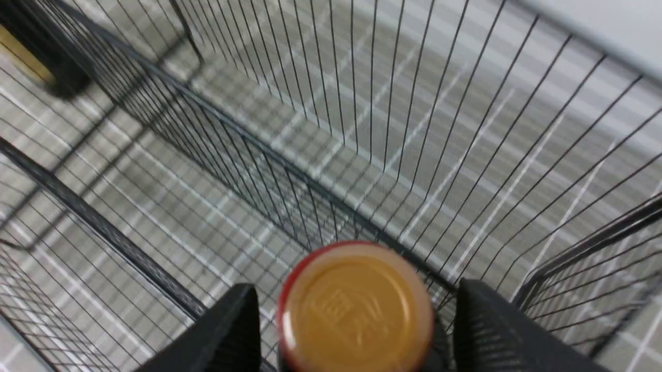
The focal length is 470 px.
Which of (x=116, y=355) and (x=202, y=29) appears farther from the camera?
(x=202, y=29)

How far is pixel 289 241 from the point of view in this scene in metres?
0.42

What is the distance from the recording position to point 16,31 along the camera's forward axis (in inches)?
15.19

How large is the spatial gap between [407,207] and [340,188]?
6.5 centimetres

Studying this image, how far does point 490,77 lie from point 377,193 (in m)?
0.15

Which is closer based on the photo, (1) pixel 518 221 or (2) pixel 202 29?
(1) pixel 518 221

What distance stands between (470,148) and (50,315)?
0.41 m

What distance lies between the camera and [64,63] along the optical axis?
0.44m

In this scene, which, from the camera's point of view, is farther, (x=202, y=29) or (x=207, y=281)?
(x=202, y=29)

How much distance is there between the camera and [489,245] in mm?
407

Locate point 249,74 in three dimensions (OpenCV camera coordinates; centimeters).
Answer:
(-9.6, -12.7, 49.7)

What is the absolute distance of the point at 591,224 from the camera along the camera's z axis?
1.342 feet

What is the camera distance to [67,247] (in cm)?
44.7

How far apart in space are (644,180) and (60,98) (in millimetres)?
589

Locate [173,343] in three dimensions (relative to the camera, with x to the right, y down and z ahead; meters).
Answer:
(-0.031, 0.028, 0.088)

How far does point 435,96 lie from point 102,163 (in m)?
0.34

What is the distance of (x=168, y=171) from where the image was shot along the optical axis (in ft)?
1.51

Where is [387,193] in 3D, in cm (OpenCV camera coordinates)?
(4.3, -0.1, 43.2)

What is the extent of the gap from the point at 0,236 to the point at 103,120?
5.88 inches

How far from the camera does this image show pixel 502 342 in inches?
3.46

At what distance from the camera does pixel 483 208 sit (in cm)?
41.9
